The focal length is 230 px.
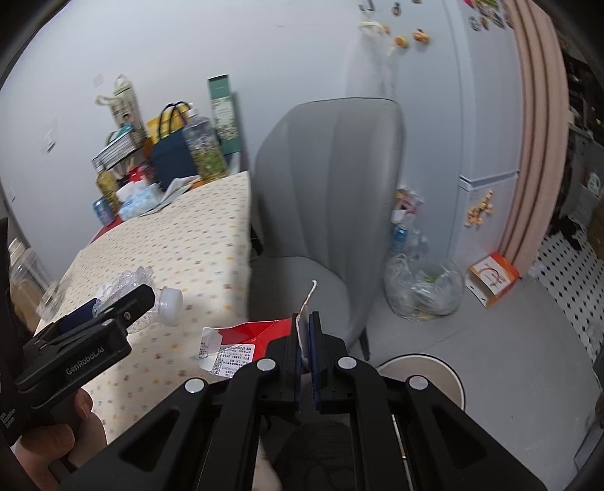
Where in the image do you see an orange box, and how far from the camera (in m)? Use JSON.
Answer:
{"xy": [493, 278], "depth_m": 0.848}

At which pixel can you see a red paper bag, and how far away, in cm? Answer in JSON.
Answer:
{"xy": [249, 340], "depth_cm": 15.1}

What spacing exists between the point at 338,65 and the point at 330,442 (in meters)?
1.271

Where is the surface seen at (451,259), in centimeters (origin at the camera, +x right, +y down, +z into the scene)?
(67.2, 0.1, 88.8)

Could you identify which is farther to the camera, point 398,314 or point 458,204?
point 398,314

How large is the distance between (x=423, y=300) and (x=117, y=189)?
1362 mm

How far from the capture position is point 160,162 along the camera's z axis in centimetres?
61.3

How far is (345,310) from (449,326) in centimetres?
65.5

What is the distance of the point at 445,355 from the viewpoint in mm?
772

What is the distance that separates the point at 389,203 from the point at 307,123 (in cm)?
35.6

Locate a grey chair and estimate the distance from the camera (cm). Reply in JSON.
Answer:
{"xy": [321, 212], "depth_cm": 61.3}

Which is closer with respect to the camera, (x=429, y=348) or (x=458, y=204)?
(x=458, y=204)

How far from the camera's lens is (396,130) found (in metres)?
0.334

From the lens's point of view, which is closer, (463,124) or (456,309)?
(463,124)

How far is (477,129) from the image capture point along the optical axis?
50.7 centimetres

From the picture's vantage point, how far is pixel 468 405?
0.581m

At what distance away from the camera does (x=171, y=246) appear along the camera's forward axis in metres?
0.385

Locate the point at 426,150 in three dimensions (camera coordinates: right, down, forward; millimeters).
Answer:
(522, -454, 791)

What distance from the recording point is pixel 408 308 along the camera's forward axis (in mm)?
923

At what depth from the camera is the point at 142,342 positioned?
0.740 feet
